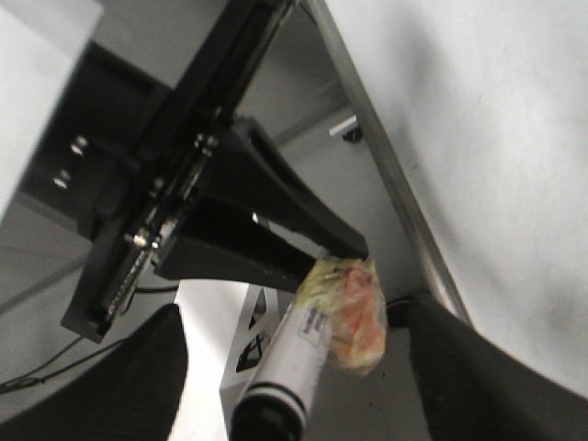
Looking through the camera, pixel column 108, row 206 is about 14.2 centimeters away.
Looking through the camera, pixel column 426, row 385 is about 10.2 centimeters away.
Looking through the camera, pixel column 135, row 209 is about 15.4 centimeters away.
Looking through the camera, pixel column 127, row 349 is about 8.9 centimeters away.
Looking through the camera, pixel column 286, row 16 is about 15.2 centimeters away.
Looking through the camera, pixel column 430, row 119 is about 24.0 centimeters away.
